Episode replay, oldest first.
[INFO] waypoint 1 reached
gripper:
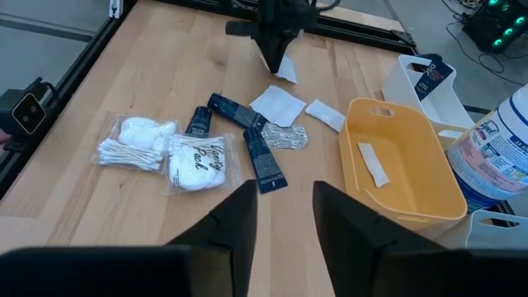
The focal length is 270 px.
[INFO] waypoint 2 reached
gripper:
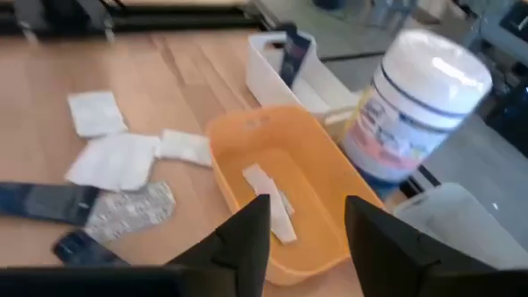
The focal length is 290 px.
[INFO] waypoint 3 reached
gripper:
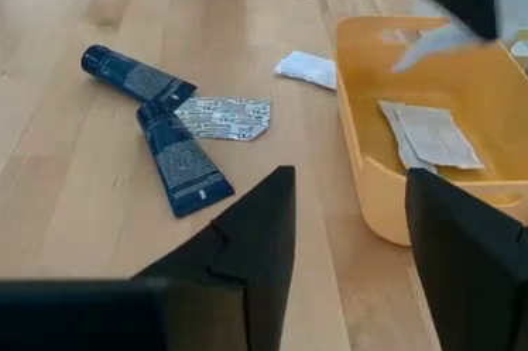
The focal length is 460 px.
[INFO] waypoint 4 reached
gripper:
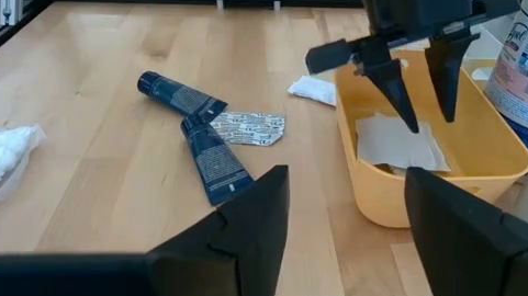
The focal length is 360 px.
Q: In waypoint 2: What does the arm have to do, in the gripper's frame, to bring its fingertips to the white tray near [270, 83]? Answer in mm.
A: left by 32, up by 7 and forward by 356
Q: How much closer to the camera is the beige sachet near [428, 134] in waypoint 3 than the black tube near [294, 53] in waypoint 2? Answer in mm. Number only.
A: 89
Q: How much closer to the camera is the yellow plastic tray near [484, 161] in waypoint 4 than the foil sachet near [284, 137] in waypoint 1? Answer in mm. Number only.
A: 128
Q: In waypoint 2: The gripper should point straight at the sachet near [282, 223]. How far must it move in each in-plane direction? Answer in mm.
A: left by 14 and down by 137
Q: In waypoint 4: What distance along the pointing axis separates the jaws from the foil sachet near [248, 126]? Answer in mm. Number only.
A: 283
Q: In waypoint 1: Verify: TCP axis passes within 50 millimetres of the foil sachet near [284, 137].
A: No.
